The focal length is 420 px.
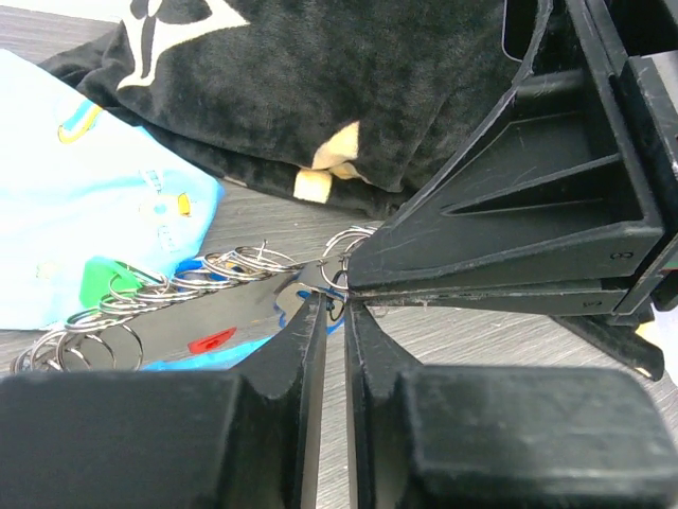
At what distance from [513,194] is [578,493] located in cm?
10.1

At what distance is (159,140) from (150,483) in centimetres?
37.3

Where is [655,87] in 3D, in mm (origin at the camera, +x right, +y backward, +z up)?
(77, -100, 41)

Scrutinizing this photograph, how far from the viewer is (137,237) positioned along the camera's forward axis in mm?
296

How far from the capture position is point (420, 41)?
1.005 ft

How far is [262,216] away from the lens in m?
0.382

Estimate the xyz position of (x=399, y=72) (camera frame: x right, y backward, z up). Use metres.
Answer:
(0.046, -0.315, 0.140)

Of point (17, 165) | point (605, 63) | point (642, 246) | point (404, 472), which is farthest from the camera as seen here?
point (17, 165)

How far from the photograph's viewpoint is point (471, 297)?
0.420 ft

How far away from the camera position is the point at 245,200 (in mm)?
383

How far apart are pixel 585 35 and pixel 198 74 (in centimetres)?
28.3

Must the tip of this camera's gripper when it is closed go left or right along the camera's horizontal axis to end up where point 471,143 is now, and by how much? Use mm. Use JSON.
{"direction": "right", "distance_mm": 45}

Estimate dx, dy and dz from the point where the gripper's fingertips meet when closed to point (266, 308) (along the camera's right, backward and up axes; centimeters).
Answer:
(-2.4, -0.3, -0.2)

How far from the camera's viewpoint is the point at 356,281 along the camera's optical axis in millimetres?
126

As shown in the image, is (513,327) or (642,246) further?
(513,327)

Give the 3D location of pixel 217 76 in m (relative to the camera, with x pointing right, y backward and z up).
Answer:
(-0.096, -0.325, 0.141)

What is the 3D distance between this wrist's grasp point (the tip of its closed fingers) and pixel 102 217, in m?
0.222

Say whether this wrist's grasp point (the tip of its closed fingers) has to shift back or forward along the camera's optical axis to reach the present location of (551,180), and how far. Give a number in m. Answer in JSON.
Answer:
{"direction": "back", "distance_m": 0.037}

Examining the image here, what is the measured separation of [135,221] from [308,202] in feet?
0.545

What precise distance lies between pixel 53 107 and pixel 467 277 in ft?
1.102

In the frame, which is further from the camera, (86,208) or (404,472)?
(86,208)

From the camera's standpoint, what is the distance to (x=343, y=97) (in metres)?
0.328

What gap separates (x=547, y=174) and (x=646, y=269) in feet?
0.123

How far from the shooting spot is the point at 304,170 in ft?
1.294

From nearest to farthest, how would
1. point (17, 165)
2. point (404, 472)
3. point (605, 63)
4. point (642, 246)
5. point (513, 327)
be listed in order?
point (404, 472) < point (642, 246) < point (605, 63) < point (17, 165) < point (513, 327)

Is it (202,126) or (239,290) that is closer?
(239,290)

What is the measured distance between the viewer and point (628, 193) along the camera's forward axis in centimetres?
10.1
